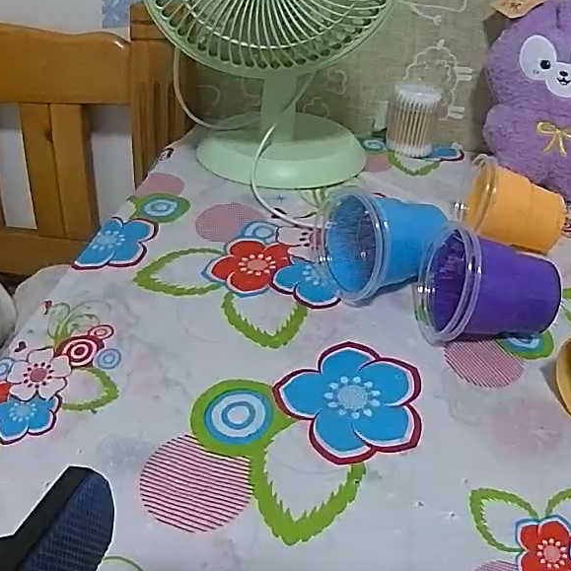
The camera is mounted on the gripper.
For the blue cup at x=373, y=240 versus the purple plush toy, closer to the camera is the blue cup.
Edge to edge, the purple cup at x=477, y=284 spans 2.5 in.
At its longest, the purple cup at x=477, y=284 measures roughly 3.8 in.
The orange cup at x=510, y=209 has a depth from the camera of 18.7 in.
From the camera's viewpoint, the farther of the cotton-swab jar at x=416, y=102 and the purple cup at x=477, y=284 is the cotton-swab jar.
